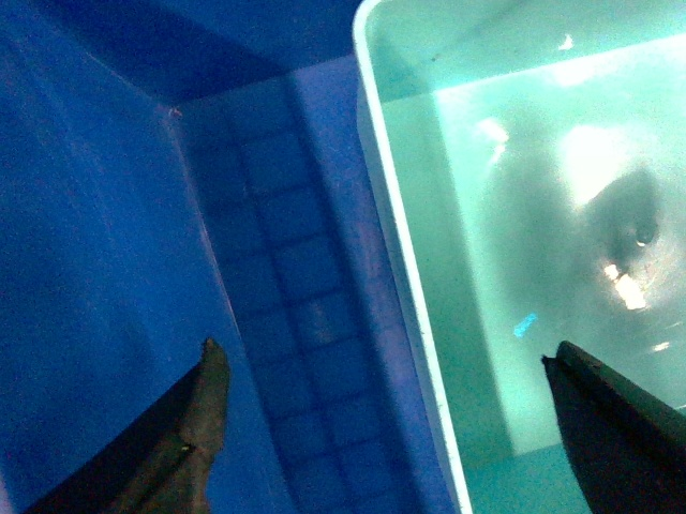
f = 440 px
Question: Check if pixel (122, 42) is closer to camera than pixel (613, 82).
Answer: Yep

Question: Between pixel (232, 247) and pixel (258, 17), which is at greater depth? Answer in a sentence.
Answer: The farther one is pixel (232, 247).

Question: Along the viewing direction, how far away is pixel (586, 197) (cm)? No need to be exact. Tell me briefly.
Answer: Maybe 24 cm.

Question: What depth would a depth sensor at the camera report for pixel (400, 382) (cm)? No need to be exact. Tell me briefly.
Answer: About 25 cm from the camera.

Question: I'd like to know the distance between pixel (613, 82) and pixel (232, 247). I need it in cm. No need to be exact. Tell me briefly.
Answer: 23 cm

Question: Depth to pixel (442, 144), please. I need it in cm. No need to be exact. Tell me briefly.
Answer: Around 23 cm.

